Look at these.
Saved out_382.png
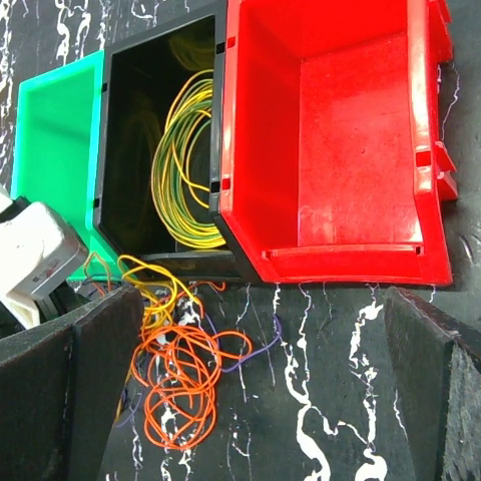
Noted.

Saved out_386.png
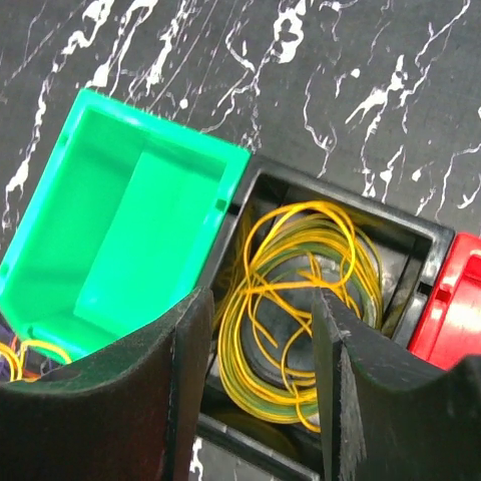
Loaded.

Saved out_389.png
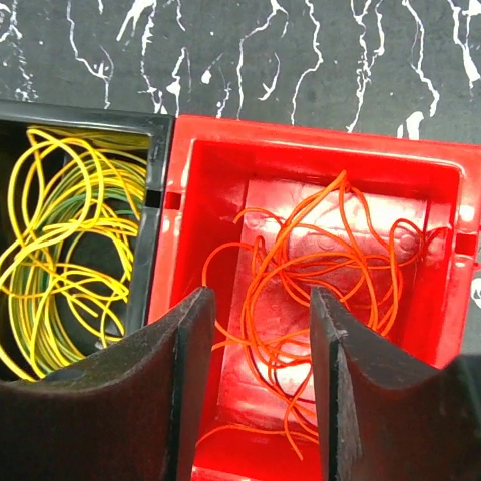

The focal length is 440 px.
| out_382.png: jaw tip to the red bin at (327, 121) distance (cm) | 19.5 |
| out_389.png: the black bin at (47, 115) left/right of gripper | left |
